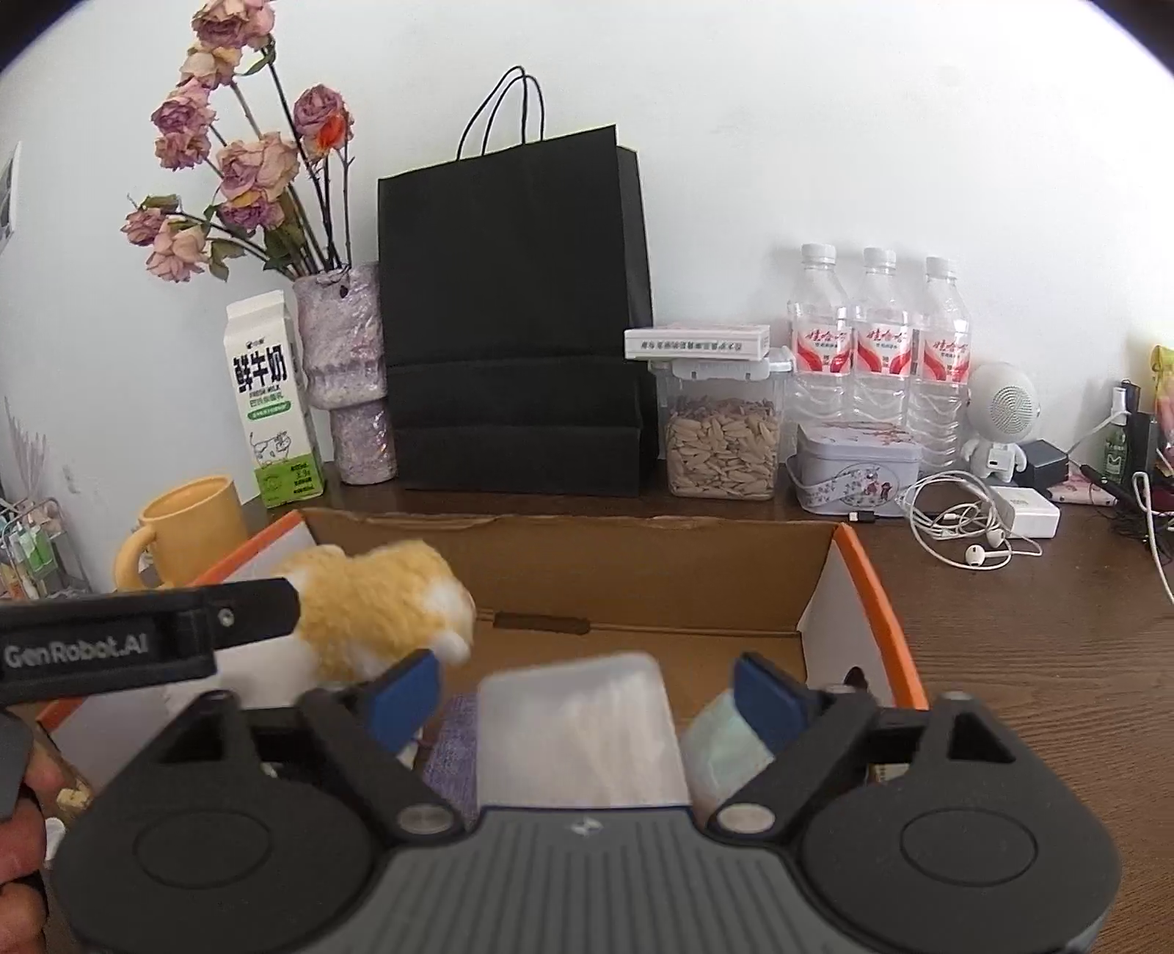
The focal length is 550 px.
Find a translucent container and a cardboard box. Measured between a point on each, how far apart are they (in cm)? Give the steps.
Translucent container: pixel (723, 409), depth ≈ 43.5 cm
Cardboard box: pixel (690, 591), depth ≈ 28.6 cm
Offset across the image ≈ 14.4 cm
Depth offset = 43.5 - 28.6 = 14.9 cm
Total distance = √(offset across the image² + depth offset²) = √(14.4² + 14.9²) = 20.7 cm
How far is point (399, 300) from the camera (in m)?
0.475
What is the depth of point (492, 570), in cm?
30.9
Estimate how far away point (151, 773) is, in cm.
5.1
